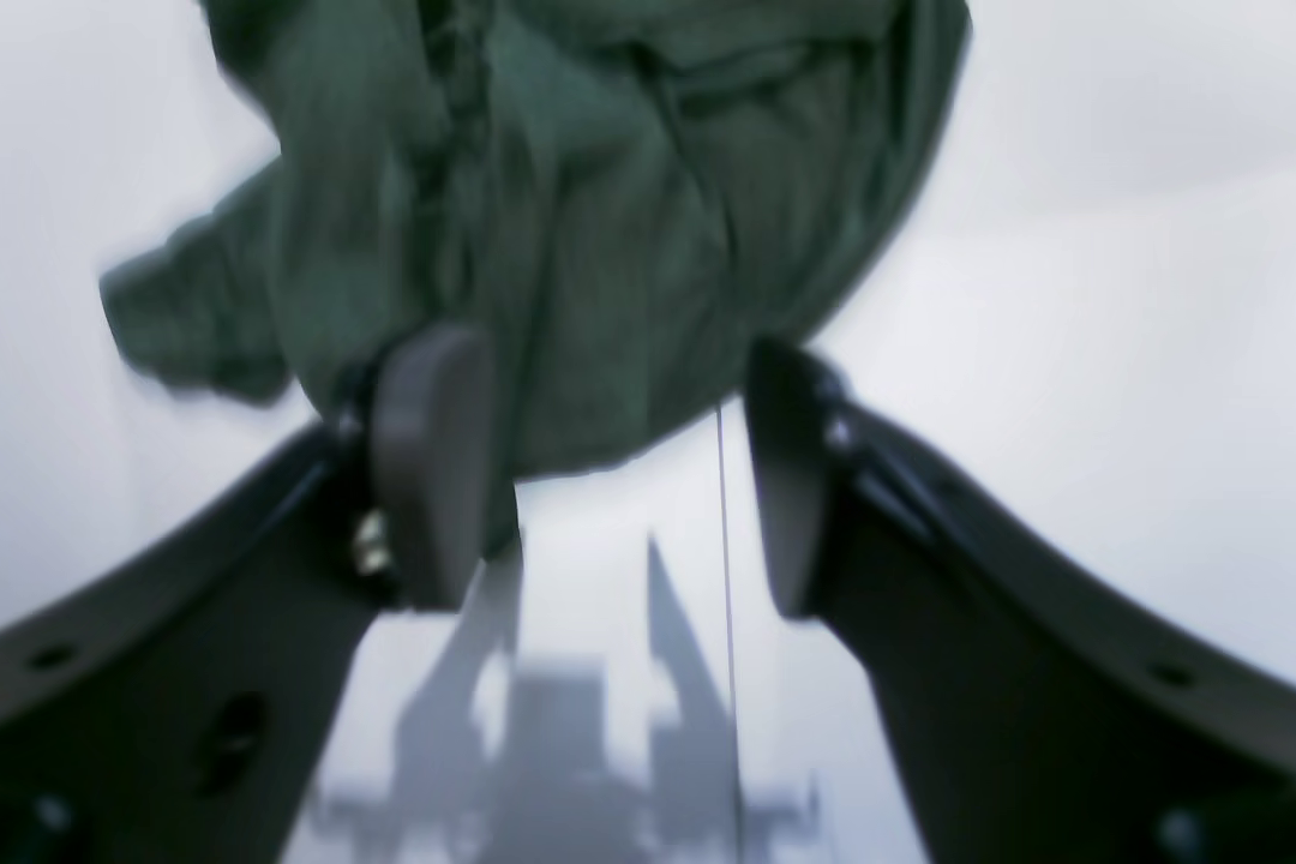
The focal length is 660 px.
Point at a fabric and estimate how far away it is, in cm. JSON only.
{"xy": [600, 175], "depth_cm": 24.7}
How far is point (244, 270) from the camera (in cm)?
26.1
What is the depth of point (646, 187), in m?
0.25
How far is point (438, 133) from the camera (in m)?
0.25
